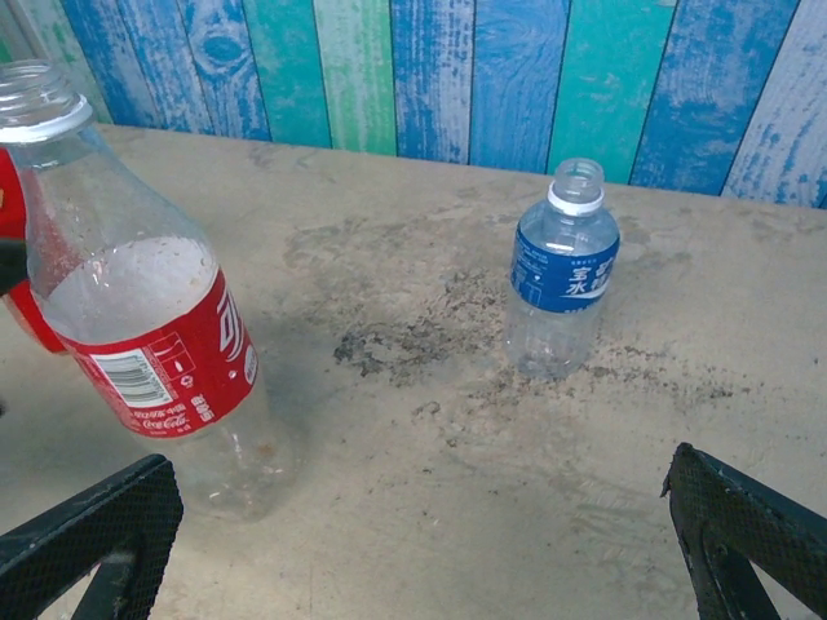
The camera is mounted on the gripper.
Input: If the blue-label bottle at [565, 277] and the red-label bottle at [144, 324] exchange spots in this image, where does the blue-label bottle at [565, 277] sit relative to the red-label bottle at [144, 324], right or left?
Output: left
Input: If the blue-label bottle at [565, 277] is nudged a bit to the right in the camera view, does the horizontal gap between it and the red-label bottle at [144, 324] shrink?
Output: no
